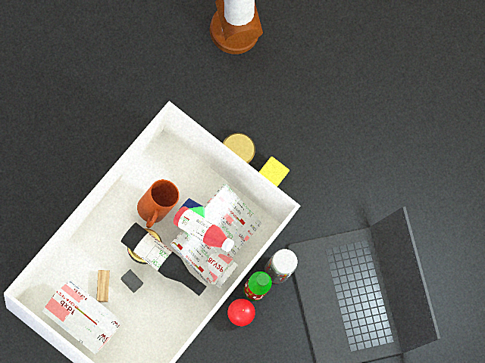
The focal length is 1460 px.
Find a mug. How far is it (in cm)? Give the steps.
Position in the image: (158, 201)
Edge pixels: (142, 218), (173, 183)
Span in pixels = √((173 - 142)² + (218 - 183)²) = 47 px
Actual span ≈ 11.7 cm
Depth = focal length · actual span / span in pixels = 1460 · 11.7 / 47 = 363.4 cm
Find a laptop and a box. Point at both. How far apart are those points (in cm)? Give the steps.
Laptop: pixel (364, 293), depth ≈ 364.6 cm
Box: pixel (82, 316), depth ≈ 344.3 cm
Difference in the image plane ≈ 68.3 cm
Depth difference = 364.6 - 344.3 = 20.3 cm
Total distance = √(difference in the image plane² + depth difference²) = √(68.3² + 20.3²) = 71.3 cm
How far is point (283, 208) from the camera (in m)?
3.547
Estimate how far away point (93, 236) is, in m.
3.604
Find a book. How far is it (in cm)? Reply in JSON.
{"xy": [229, 222], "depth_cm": 357.1}
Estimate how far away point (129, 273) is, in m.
3.561
